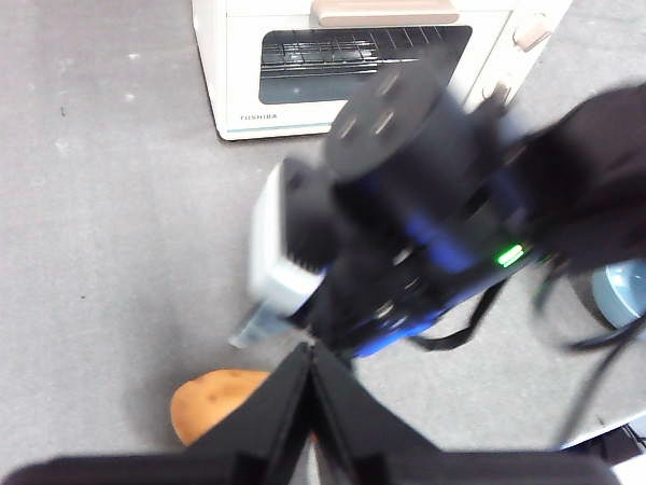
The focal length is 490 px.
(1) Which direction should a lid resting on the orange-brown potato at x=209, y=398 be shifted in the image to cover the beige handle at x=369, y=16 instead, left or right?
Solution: right
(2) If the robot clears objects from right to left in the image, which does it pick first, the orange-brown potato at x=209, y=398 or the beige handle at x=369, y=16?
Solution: the beige handle
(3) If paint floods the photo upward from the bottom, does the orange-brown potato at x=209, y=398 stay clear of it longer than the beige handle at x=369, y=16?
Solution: no
